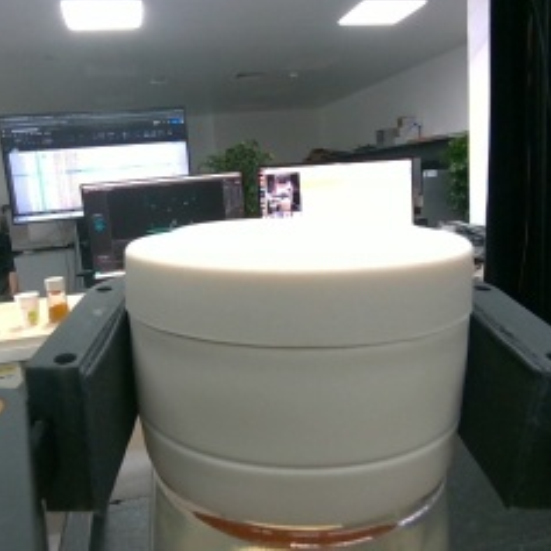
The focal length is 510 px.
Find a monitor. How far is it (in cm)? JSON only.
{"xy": [68, 149], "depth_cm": 363.5}
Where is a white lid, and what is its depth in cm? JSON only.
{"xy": [294, 282], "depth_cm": 6.3}
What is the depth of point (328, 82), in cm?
490.6
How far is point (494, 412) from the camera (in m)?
0.08
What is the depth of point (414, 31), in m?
3.92
